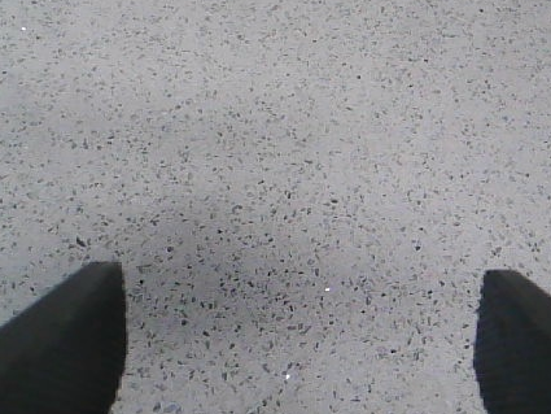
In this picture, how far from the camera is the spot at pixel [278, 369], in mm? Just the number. 276
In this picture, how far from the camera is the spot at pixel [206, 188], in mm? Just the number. 306
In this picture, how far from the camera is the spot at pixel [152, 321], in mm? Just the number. 282
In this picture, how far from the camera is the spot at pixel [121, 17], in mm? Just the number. 343
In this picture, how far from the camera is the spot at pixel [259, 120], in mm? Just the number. 322
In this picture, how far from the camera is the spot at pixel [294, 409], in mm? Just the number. 271
